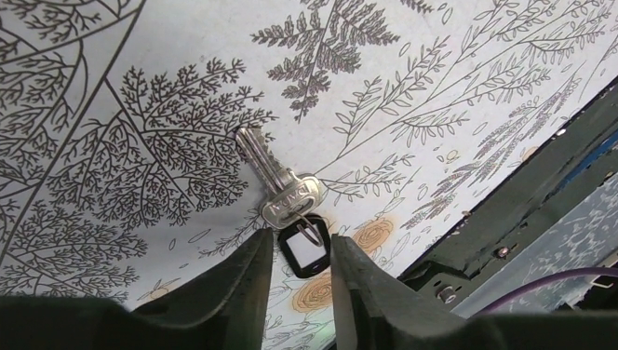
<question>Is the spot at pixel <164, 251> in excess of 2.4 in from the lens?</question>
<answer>Yep</answer>
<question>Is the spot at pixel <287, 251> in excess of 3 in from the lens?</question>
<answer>Yep</answer>
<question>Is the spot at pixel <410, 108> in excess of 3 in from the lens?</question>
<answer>Yep</answer>
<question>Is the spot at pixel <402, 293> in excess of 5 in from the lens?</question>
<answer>Nope</answer>
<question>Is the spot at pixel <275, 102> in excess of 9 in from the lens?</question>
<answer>Nope</answer>
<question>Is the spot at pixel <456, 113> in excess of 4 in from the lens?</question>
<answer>Yep</answer>
